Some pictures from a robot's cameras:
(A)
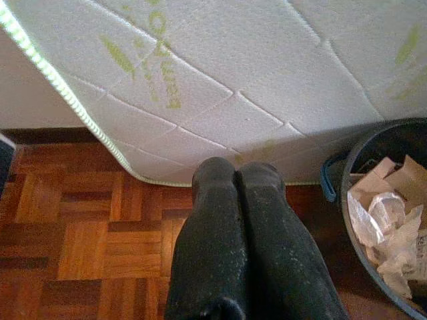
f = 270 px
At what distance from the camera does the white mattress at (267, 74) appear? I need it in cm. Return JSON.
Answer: {"answer_cm": 30.4}
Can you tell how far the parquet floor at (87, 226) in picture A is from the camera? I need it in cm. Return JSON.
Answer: {"answer_cm": 65.7}
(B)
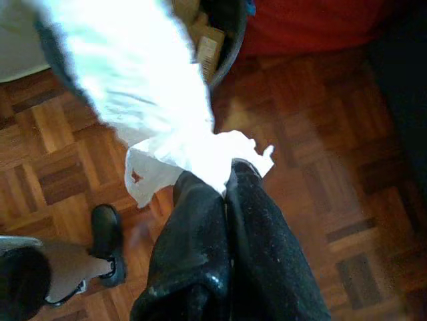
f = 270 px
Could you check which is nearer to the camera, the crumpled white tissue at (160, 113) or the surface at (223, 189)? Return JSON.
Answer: {"answer": "surface at (223, 189)"}
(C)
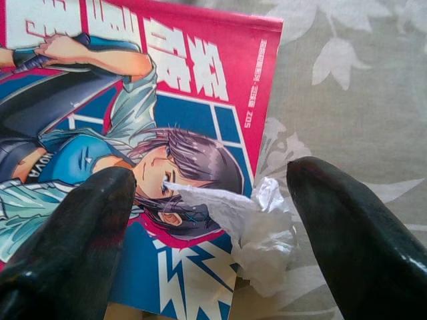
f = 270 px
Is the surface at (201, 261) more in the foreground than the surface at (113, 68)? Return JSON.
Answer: {"answer": true}
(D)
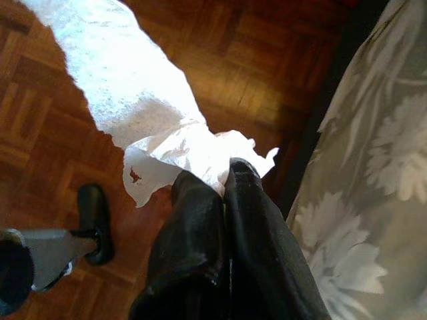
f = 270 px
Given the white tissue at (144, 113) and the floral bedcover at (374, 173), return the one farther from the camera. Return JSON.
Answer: {"answer": "floral bedcover"}
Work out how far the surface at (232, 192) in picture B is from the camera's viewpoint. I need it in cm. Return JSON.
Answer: {"answer_cm": 6.8}
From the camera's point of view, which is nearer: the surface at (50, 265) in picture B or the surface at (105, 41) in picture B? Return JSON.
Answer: {"answer": "surface at (105, 41) in picture B"}
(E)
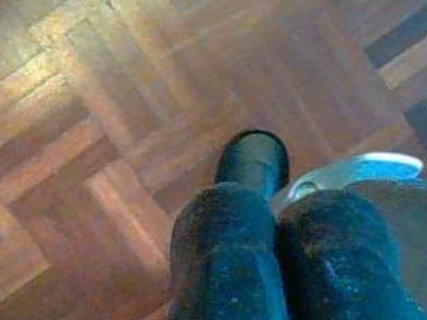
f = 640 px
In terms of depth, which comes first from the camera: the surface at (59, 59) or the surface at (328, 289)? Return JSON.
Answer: {"answer": "surface at (328, 289)"}
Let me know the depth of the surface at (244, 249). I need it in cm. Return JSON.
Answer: {"answer_cm": 7.4}
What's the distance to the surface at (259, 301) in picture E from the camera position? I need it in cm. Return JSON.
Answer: {"answer_cm": 6.5}
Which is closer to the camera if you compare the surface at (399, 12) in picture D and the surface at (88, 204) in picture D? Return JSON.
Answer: {"answer": "surface at (399, 12) in picture D"}
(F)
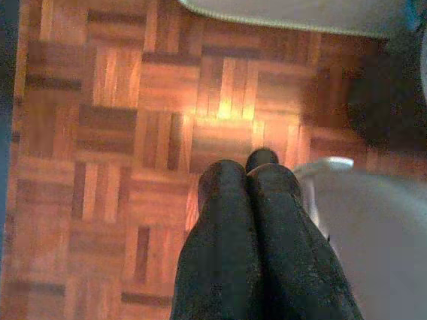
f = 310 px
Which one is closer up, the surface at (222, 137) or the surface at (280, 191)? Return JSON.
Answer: {"answer": "surface at (280, 191)"}
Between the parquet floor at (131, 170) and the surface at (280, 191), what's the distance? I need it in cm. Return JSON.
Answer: {"answer_cm": 61.5}
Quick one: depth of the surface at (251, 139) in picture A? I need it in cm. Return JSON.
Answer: {"answer_cm": 44.6}
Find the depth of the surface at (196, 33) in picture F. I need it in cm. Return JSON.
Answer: {"answer_cm": 64.0}
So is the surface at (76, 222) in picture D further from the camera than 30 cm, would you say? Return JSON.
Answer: {"answer": true}
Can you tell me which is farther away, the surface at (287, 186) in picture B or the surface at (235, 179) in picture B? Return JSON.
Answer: {"answer": "surface at (287, 186) in picture B"}
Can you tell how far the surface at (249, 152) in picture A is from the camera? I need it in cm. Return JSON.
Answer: {"answer_cm": 49.0}
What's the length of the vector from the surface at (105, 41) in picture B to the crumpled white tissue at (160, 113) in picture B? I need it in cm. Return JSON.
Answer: {"answer_cm": 3.2}
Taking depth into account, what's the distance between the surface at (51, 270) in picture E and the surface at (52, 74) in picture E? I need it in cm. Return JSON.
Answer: {"answer_cm": 19.9}
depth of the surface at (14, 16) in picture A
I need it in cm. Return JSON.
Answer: {"answer_cm": 22.9}
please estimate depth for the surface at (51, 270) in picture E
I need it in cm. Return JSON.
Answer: {"answer_cm": 65.0}
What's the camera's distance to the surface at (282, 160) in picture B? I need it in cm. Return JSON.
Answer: {"answer_cm": 65.8}
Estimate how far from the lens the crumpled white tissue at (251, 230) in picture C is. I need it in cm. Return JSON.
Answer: {"answer_cm": 10.7}
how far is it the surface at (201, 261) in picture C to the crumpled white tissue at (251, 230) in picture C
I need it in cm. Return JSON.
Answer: {"answer_cm": 2.8}
